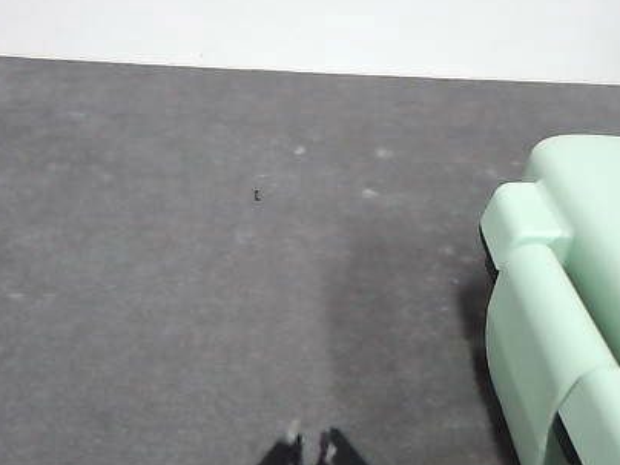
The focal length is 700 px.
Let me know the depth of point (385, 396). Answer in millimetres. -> Around 296 millimetres.
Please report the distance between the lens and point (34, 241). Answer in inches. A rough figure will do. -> It's about 15 inches away.
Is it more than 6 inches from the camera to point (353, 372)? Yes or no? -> yes
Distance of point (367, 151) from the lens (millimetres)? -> 532 millimetres from the camera.
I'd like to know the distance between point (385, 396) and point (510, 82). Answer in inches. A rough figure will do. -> They're about 19 inches apart.
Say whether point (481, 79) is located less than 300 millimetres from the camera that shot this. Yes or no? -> no
